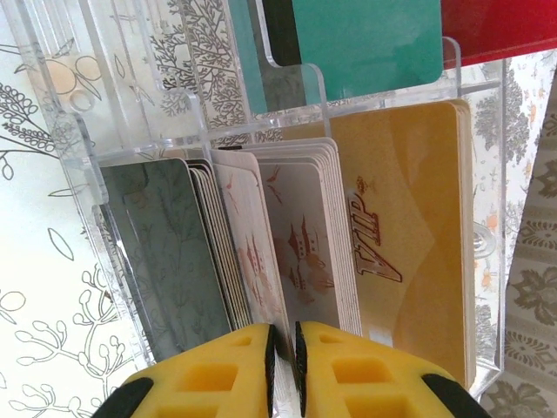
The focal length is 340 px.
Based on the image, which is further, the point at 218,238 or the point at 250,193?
the point at 218,238

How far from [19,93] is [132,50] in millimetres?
40

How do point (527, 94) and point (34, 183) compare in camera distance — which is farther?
point (527, 94)

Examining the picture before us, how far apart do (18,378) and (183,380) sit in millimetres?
94

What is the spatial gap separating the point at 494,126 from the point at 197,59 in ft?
0.93

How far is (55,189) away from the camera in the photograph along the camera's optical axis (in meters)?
0.12

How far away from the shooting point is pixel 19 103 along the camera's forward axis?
108 millimetres

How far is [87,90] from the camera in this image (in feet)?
0.39

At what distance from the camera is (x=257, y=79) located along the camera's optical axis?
0.15m

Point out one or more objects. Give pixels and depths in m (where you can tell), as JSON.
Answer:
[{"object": "red card", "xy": [500, 26]}, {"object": "teal card", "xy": [365, 39]}, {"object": "dark grey card", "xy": [166, 252]}, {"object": "tan VIP card", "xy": [409, 236]}, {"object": "credit cards", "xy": [300, 245], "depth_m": 0.094}]

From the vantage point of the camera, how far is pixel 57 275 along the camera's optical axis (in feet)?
0.39

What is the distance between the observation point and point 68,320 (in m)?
0.12

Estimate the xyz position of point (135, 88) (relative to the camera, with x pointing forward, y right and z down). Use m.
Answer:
(0.127, -0.055, -0.045)

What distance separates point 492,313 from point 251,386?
1.261 ft

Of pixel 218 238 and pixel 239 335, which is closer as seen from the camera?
pixel 239 335

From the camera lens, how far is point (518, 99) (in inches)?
12.96

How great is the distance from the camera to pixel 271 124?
0.16 meters

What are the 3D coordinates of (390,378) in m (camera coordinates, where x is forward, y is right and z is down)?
(0.064, 0.021, 0.032)
